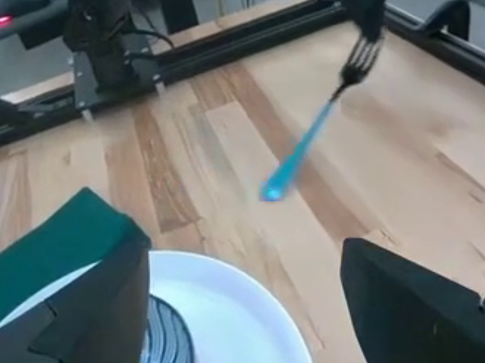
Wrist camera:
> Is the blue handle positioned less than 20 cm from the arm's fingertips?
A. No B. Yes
A.
